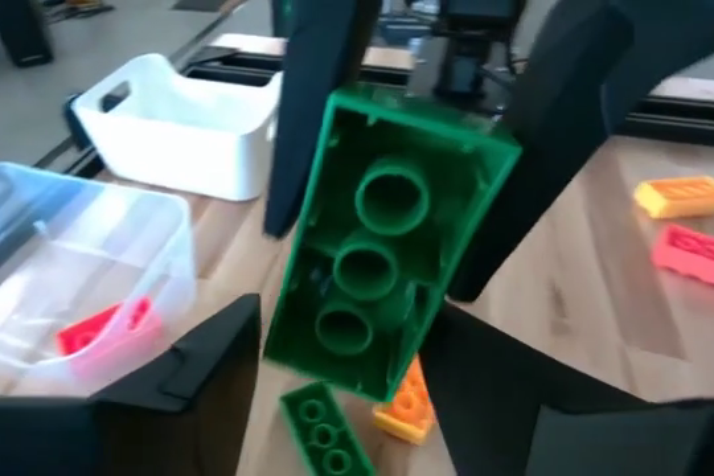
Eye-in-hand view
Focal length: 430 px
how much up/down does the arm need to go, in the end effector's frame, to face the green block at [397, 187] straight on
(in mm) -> Target offset 37mm up.
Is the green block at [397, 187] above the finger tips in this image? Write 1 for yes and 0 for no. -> 1.
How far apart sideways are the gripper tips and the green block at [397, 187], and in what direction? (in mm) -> 8mm to the right.
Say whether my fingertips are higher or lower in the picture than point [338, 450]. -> The fingertips are higher in the picture.
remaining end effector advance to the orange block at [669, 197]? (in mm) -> 279mm forward.
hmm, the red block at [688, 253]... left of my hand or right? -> The red block at [688, 253]? right.
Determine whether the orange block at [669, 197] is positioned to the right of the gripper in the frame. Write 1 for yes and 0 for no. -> 1
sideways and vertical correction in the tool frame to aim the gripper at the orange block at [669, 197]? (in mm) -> Shift 320mm to the right and 38mm down.
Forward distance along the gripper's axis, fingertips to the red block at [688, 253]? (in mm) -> Around 218mm forward.
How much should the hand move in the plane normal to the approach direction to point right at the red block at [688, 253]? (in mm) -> Move the gripper 294mm to the right and 68mm down.
